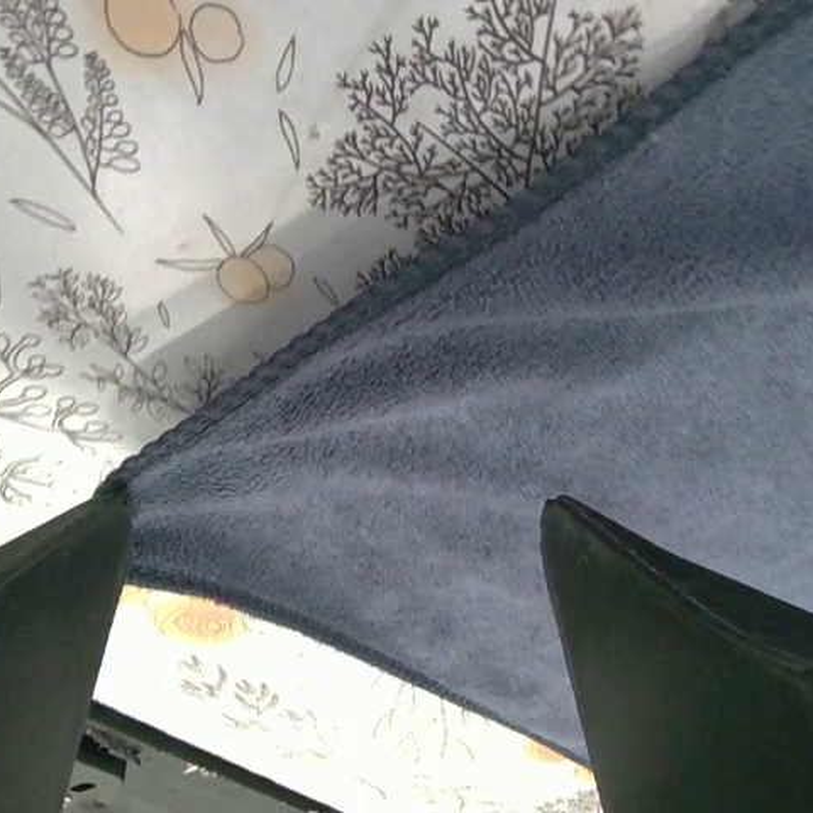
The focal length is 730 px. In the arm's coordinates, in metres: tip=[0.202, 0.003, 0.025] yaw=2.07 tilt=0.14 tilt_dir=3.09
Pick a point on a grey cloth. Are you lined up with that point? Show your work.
Grey cloth: pixel (741, 354)
Where the gripper would land: (330, 454)
Offset right in the image ≈ 0.091 m
Offset up in the image ≈ 0.018 m
Image right, in the arm's axes = (cos(yaw), sin(yaw)) = (cos(2.07), sin(2.07)) = (-0.479, 0.878)
Image up, in the arm's axes = (-sin(yaw), cos(yaw)) = (-0.878, -0.479)
Move = offset right × image right + offset up × image up = 0.091 × (-0.479, 0.878) + 0.018 × (-0.878, -0.479) = (-0.059, 0.071) m
New position = tip + move = (0.202, 0.003) + (-0.059, 0.071) = (0.143, 0.074) m
Length of the move = √((-0.059)² + 0.071²) = 0.092 m
Lined up (within 0.02 m)? 0.092 ≥ 0.02, so no
